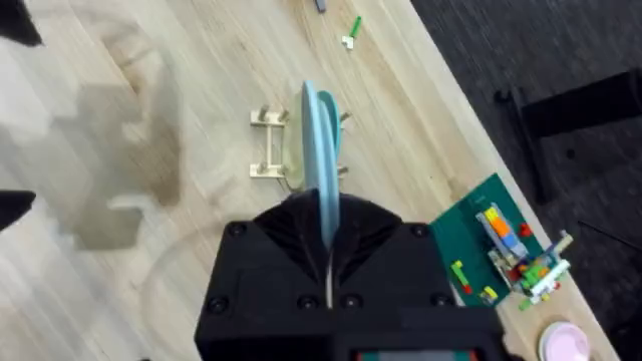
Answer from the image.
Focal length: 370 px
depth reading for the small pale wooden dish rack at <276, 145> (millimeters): 480
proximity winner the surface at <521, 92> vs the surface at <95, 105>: surface at <95, 105>
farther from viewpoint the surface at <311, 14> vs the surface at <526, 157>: surface at <526, 157>
